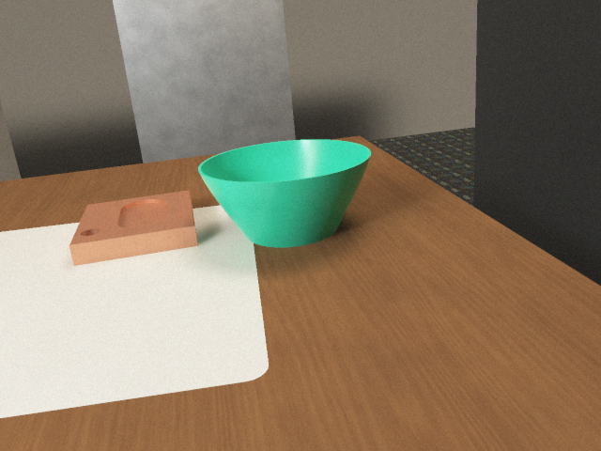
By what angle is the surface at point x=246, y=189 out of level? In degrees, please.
70
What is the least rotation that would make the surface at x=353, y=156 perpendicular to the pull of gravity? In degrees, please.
67
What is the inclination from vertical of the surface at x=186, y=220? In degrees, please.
90
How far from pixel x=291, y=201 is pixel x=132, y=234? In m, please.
0.15
